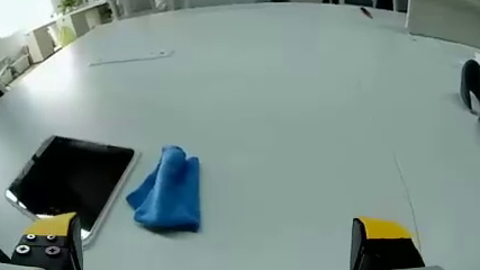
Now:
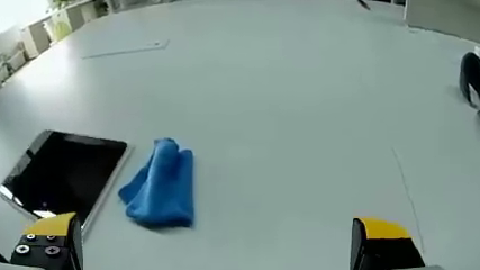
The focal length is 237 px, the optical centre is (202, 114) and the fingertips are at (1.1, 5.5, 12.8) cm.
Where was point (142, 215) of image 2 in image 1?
[150, 220]
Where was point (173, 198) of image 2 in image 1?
[181, 203]
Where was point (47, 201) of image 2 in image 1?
[55, 206]
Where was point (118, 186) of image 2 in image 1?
[126, 191]
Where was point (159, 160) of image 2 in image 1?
[167, 167]
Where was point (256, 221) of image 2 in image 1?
[260, 225]
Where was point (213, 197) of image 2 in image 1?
[218, 202]
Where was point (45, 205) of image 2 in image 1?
[53, 210]
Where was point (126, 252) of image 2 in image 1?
[134, 256]
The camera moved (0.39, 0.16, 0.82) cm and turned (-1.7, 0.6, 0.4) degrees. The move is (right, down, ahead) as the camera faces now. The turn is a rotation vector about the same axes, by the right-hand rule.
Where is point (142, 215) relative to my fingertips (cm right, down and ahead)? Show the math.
In image 1: (150, 220)
Lens distortion: too large to triangulate
Estimated depth ~ 22.0 cm
Right of the camera ~ -6.1 cm
Down from the camera ~ 10.3 cm
From the fingertips = (right, down, depth) - fingertips = (-6.1, 10.3, 22.0) - (1.1, 5.5, 12.8) = (-7.2, 4.8, 9.2) cm
Between the fingers? no
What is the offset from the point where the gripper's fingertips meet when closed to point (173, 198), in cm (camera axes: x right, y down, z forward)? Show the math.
In image 1: (181, 203)
Lens distortion: small
Without the rotation = (181, 203) rotated by (1.7, -0.6, -0.4) degrees = (179, 195)
Parallax in x = 179 - 173 = 6 px, too small to triangulate
Estimated depth ~ 23.5 cm
Right of the camera ~ -3.0 cm
Down from the camera ~ 8.8 cm
From the fingertips = (right, down, depth) - fingertips = (-3.0, 8.8, 23.5) - (1.1, 5.5, 12.8) = (-4.1, 3.3, 10.7) cm
Between the fingers? no
